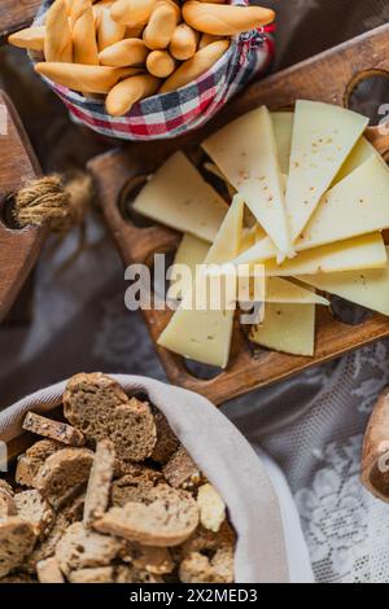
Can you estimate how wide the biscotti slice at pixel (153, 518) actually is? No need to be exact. 31mm
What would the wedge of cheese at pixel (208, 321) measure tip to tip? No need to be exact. 102mm
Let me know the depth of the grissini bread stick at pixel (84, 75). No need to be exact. 696mm
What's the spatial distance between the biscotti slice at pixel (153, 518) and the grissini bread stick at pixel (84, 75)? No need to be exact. 244mm
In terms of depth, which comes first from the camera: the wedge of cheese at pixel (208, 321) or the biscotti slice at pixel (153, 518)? the biscotti slice
